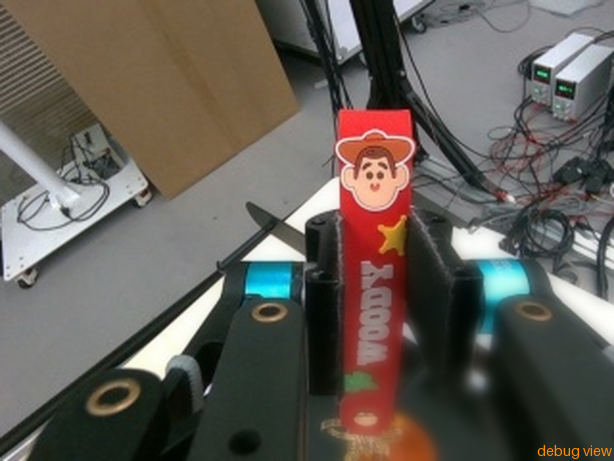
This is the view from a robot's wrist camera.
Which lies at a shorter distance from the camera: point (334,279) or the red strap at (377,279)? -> In the comparison between point (334,279) and the red strap at (377,279), the closer to the camera is point (334,279).
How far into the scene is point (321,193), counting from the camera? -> Relative to the camera, point (321,193) sits at a depth of 0.58 meters.
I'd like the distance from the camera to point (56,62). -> The distance between the lens and point (56,62) is 1.38 meters.
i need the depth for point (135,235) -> In camera coordinates, point (135,235) has a depth of 1.78 meters.
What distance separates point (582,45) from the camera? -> The depth at point (582,45) is 1.32 meters.
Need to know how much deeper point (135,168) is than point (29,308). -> The depth of point (135,168) minus the depth of point (29,308) comes out to 0.26 meters.
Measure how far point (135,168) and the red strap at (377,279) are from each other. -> The distance from point (135,168) to the red strap at (377,279) is 2.05 meters.
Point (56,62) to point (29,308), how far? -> Measured point to point, point (56,62) and point (29,308) are 0.95 meters apart.
